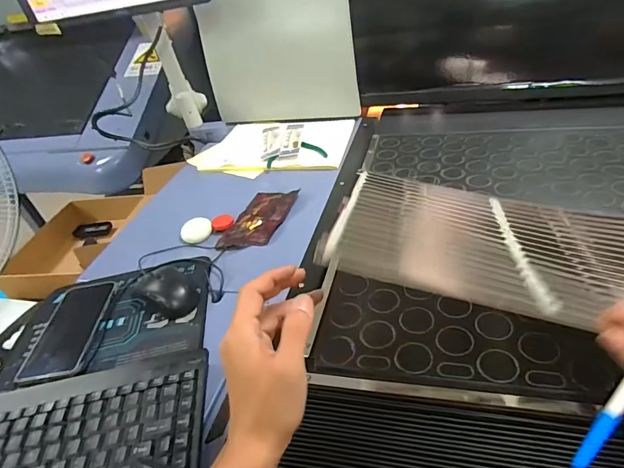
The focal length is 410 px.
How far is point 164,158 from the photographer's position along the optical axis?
5.842ft

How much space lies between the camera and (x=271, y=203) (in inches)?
29.58

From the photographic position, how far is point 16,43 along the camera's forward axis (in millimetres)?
2244

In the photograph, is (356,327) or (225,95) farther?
(225,95)

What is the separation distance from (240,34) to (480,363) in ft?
3.047

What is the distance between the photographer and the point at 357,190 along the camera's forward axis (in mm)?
537

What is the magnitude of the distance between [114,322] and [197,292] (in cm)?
11.7

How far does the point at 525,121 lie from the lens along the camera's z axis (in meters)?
1.163

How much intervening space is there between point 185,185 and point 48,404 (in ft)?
1.696

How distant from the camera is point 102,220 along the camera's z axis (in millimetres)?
1406

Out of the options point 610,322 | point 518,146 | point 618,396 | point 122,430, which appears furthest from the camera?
point 518,146

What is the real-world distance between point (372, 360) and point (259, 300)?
0.625 ft

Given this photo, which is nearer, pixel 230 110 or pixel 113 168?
pixel 230 110

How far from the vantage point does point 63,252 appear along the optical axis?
1311 mm

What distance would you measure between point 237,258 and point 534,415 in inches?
17.56

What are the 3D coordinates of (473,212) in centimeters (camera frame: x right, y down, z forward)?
(22.0, -2.8, 53.4)

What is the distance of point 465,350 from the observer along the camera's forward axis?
1.426 ft

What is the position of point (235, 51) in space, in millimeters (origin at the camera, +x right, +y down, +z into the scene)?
(-184, -446, 1035)

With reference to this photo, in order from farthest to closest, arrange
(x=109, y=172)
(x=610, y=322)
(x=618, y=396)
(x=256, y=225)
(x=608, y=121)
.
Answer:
1. (x=109, y=172)
2. (x=608, y=121)
3. (x=256, y=225)
4. (x=610, y=322)
5. (x=618, y=396)

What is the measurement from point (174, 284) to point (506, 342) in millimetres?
436

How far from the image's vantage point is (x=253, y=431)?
0.936 feet

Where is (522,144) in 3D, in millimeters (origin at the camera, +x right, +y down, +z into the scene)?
(427, -180, 794)

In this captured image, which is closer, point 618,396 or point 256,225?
point 618,396
